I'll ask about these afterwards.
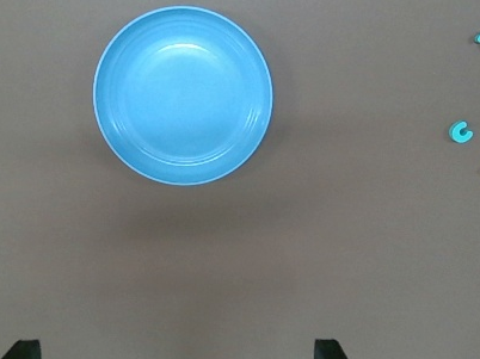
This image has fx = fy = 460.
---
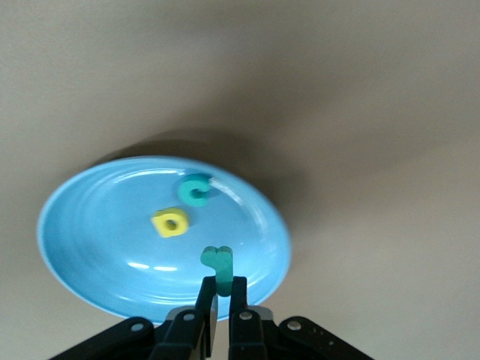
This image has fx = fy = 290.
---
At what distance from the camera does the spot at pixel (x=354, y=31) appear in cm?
From the lens, the spot at pixel (x=354, y=31) is about 16.7 centimetres away.
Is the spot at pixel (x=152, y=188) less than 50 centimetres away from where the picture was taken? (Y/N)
Y
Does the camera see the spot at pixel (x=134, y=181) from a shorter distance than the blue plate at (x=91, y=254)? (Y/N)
Y
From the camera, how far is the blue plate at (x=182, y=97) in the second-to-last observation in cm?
The blue plate at (x=182, y=97) in the second-to-last observation appears at a camera distance of 52.2 centimetres.
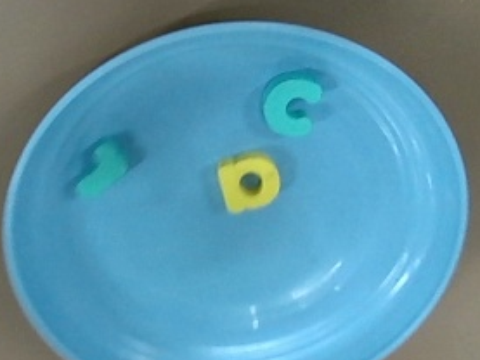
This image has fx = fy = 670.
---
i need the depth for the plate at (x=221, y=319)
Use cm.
The camera sees the plate at (x=221, y=319) at a depth of 32.4 centimetres.
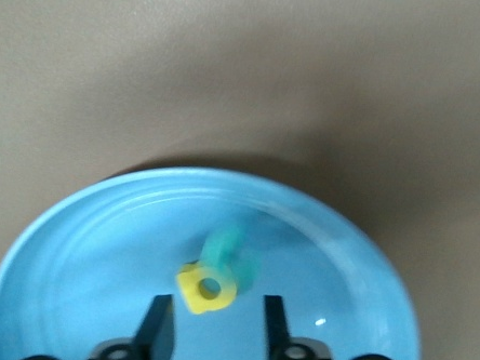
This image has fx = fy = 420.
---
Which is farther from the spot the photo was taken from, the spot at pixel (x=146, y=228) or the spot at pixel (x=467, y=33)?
In this photo, of the spot at pixel (x=146, y=228) and the spot at pixel (x=467, y=33), the more distant one is the spot at pixel (x=146, y=228).
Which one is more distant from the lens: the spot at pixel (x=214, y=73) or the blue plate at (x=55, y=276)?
Of the two, the spot at pixel (x=214, y=73) and the blue plate at (x=55, y=276), the farther is the blue plate at (x=55, y=276).
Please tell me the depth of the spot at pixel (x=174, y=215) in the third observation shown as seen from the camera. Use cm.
The distance from the camera to the spot at pixel (x=174, y=215) in the third observation shown comes out to 29.4 centimetres.
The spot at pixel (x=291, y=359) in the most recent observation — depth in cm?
From where the picture was taken, the spot at pixel (x=291, y=359) in the most recent observation is about 11.5 centimetres away.
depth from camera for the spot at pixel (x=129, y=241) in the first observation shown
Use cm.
The distance from the camera to the spot at pixel (x=129, y=241) in the first observation shown is 57.9 centimetres.
